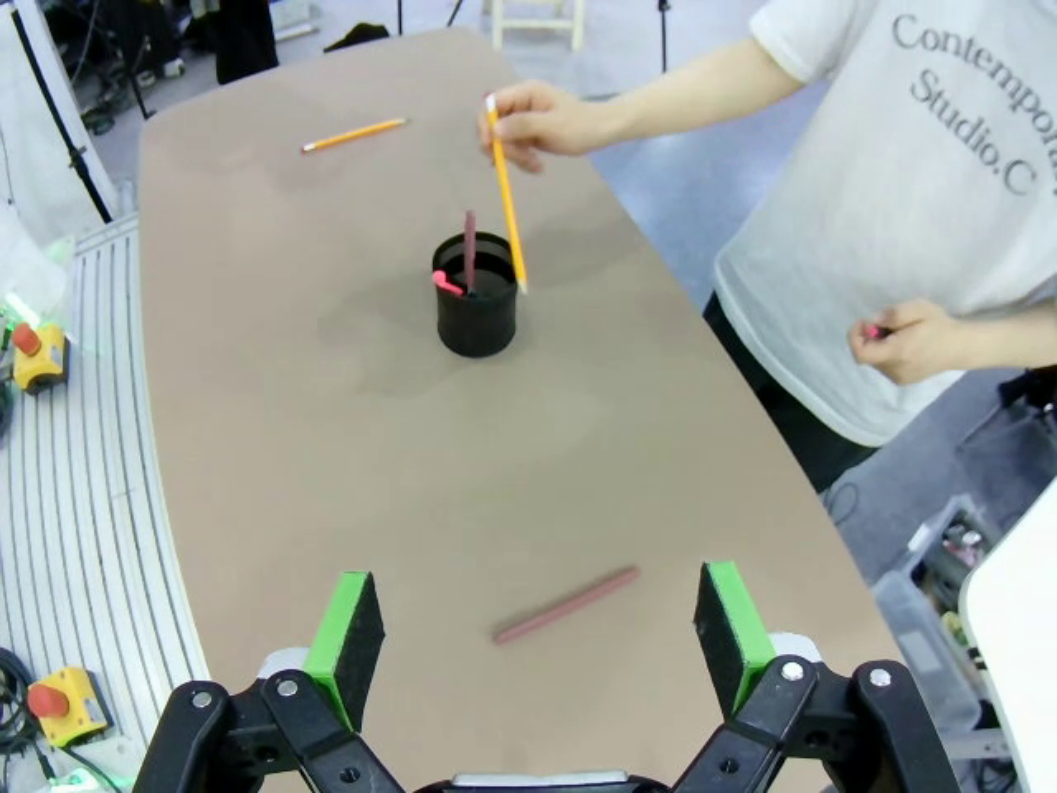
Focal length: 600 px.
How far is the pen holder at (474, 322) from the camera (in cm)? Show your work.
Real size ≈ 7.4 cm
Edge pixels: (437, 299), (516, 292)
Size in pixels = √((516 − 437)² + (299 − 292)²) = 79 px
Distance from the camera = focal length × real size / size in pixels = 600 × 7.4 / 79 = 56.2 cm
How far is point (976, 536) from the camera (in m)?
1.29
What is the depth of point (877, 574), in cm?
147.5
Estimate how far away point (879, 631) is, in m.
0.50
